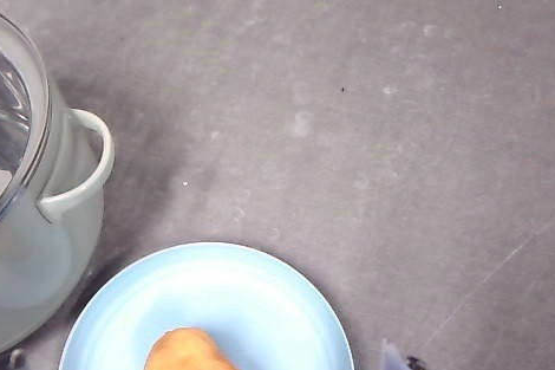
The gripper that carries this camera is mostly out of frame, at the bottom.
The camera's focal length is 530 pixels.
The arm's lateral step to align the jaws with the plate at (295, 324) is 62mm to the right.
